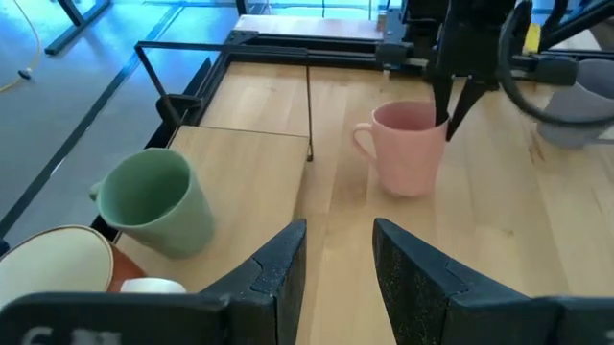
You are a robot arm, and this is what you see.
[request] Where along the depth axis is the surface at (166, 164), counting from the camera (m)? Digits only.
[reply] 0.316
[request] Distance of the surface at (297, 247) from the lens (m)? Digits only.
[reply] 0.081
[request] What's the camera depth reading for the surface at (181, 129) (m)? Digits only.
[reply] 0.453
